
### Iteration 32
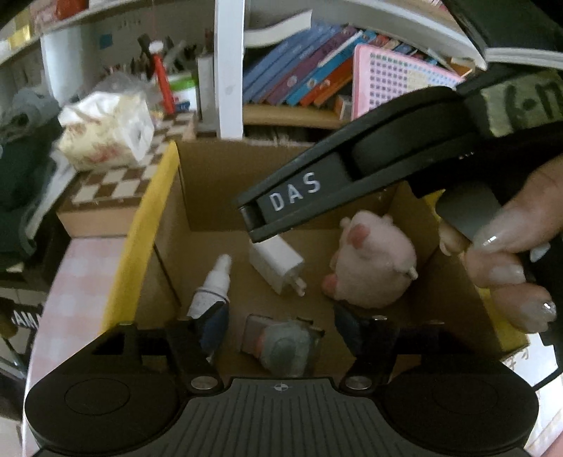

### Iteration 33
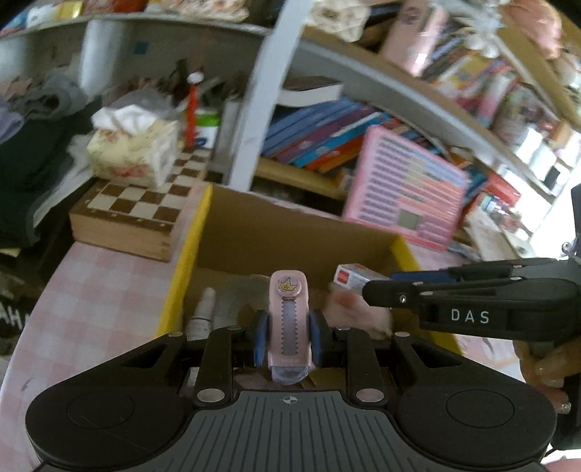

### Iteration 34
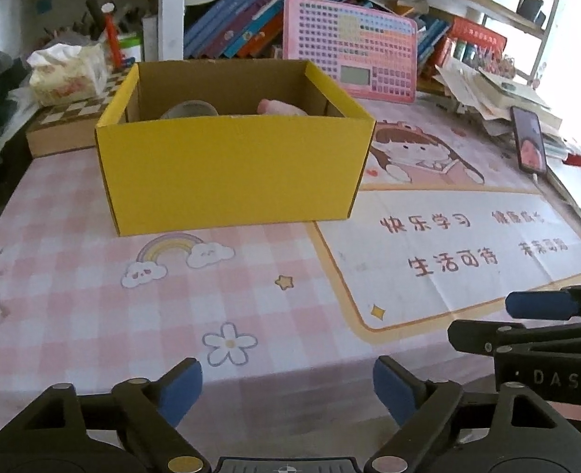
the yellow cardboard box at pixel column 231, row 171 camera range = 30.3 centimeters.
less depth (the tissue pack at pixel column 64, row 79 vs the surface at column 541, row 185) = The tissue pack at pixel column 64, row 79.
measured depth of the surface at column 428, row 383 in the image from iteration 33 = 6.0 centimeters.
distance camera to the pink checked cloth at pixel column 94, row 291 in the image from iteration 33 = 24.6 centimeters.
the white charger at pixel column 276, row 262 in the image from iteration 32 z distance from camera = 22.5 centimeters.
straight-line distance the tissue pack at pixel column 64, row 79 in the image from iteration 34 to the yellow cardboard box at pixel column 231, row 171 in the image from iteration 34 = 36.2 centimeters.
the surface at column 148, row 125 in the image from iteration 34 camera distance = 25.2 centimeters.
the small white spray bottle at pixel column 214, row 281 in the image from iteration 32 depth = 22.3 centimeters.
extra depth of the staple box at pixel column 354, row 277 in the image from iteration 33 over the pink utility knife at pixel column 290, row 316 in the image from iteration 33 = 8.3 centimeters.
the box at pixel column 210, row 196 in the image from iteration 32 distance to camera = 26.0 centimeters.
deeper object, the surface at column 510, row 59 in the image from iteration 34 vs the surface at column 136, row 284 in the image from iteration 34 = The surface at column 510, row 59 in the image from iteration 34.
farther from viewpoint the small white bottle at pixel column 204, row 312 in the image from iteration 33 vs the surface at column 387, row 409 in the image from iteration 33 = The small white bottle at pixel column 204, row 312 in the image from iteration 33.
